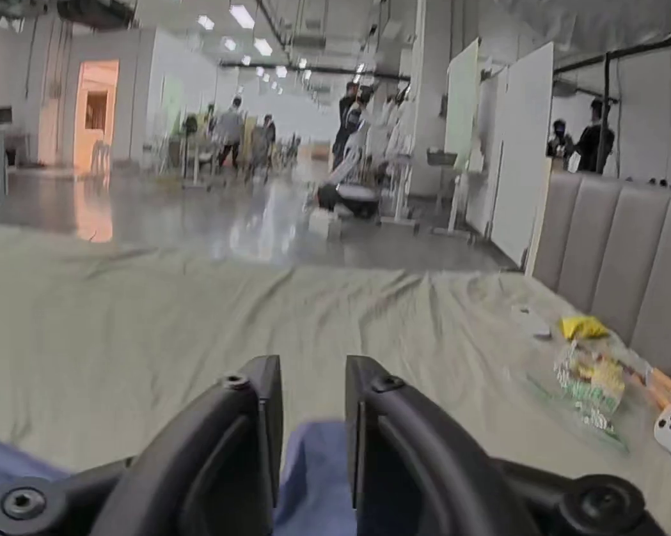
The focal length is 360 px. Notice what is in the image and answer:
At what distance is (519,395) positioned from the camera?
1.751 ft

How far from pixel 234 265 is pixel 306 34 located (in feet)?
25.852

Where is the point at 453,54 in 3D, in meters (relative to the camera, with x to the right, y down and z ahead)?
(2.072, -3.523, 5.199)

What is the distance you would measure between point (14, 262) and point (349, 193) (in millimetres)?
3562

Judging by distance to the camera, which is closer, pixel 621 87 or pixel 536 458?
pixel 536 458

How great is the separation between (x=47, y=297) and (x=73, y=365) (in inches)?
10.93

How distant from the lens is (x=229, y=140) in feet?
20.675

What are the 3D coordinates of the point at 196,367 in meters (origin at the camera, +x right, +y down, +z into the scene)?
(-0.215, 0.163, 0.537)

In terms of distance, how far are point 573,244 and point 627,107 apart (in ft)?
26.599

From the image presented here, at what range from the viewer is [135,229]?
2982mm

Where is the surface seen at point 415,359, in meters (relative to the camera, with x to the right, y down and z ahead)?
(0.143, 0.168, 0.636)

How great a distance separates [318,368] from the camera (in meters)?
0.585

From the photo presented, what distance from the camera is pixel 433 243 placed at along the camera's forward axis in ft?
11.484

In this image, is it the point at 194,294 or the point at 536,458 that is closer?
the point at 536,458

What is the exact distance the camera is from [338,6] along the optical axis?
6603 mm

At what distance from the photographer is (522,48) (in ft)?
18.138

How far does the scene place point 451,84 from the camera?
417.3 centimetres

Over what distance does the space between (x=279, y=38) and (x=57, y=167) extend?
5.451 metres

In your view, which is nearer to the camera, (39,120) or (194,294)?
(194,294)

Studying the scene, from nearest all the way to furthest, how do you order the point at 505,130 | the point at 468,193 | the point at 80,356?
the point at 80,356 < the point at 505,130 < the point at 468,193

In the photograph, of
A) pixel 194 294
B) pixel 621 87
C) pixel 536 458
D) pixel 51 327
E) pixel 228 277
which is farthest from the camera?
pixel 621 87

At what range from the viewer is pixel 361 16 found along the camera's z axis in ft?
21.976

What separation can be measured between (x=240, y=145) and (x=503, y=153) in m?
4.907
